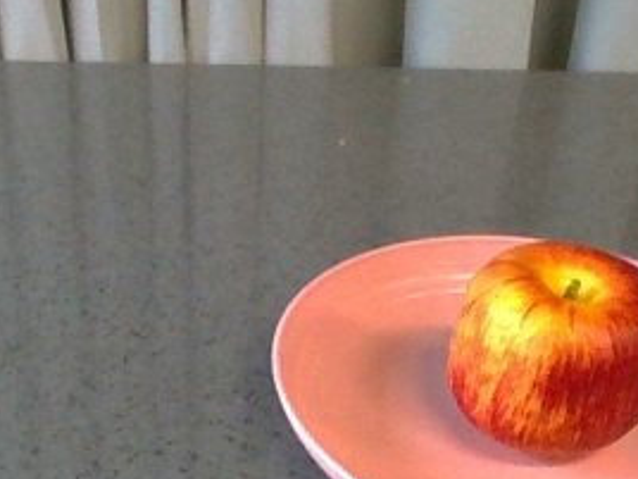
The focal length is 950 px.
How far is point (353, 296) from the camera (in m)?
0.392
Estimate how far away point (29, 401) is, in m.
0.363
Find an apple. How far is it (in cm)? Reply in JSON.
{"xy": [563, 332], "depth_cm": 29.3}
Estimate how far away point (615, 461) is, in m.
0.331
